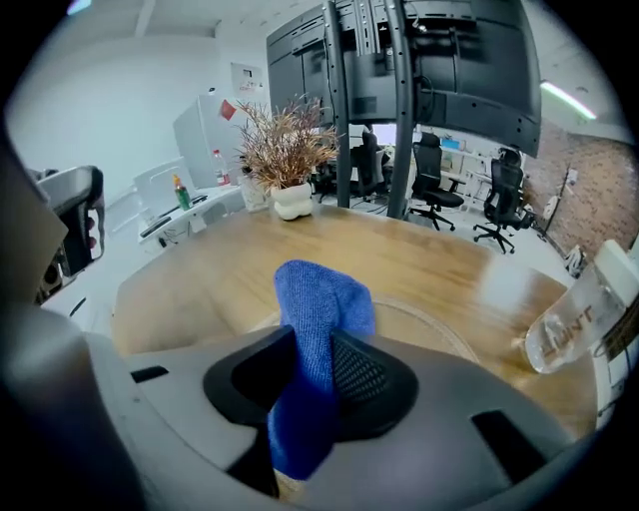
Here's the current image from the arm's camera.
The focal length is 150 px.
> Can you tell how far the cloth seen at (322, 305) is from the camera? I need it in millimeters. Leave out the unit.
108
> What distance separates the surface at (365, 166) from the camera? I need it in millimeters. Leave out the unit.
1469
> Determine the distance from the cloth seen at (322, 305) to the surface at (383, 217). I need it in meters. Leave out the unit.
0.311
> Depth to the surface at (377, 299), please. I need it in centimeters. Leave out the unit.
17.2
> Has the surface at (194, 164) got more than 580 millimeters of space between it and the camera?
yep
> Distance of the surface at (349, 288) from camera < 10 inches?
yep
